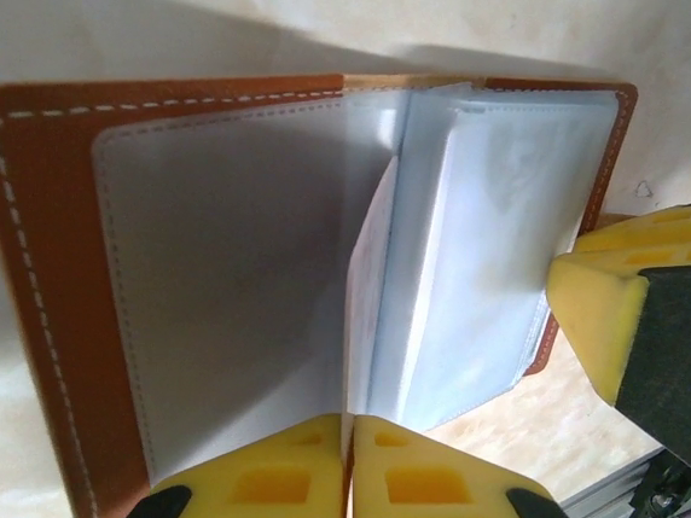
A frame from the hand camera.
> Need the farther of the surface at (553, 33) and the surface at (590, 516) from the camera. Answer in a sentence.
The farther one is the surface at (590, 516).
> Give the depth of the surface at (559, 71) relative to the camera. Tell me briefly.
Depth: 12.4 cm.
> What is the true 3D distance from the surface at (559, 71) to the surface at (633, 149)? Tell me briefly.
Estimated: 5.0 cm.
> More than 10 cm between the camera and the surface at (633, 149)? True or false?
true
